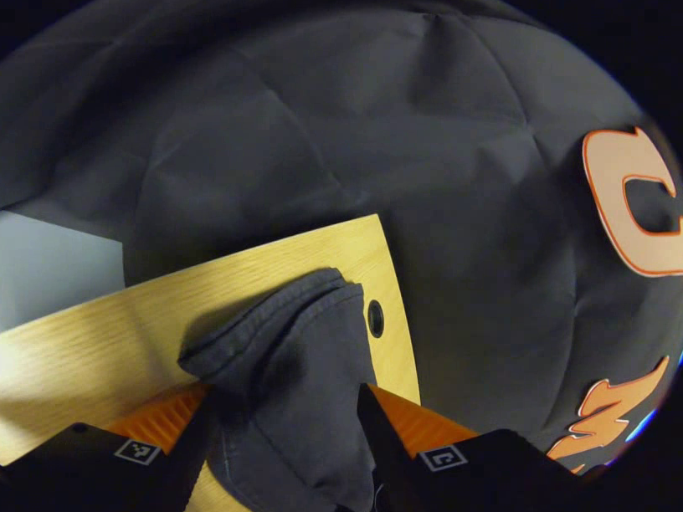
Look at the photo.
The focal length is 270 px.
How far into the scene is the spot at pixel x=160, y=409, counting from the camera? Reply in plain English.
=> The estimated depth of the spot at pixel x=160, y=409 from the camera is 0.086 m.
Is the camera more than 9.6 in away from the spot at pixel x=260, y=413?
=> No
